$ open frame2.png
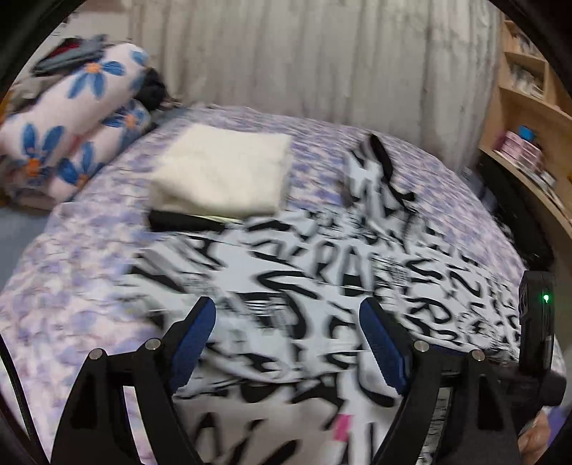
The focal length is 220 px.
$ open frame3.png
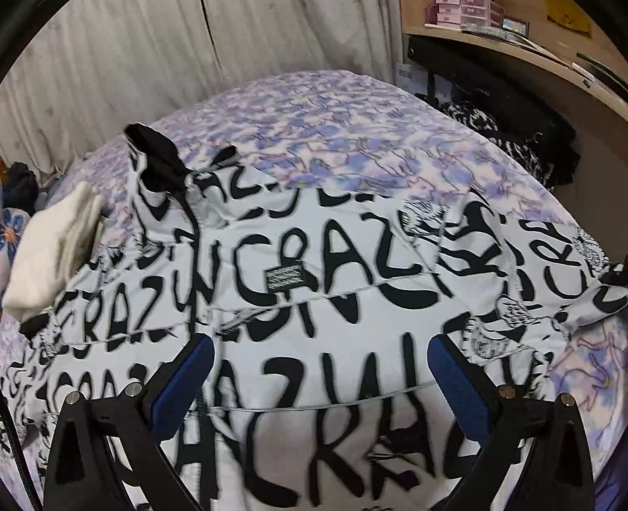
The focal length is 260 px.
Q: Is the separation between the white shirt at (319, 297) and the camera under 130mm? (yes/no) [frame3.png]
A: No
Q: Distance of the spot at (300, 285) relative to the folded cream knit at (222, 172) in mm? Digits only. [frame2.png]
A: 255
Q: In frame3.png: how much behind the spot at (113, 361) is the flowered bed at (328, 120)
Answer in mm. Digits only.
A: 311
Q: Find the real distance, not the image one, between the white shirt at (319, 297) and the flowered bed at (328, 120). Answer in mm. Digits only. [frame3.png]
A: 453
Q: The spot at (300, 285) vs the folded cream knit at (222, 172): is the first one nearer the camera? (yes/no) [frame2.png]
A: Yes
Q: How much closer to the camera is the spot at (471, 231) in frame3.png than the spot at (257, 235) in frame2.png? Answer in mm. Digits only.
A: 119
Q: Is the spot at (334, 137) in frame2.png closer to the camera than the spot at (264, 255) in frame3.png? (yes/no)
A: No
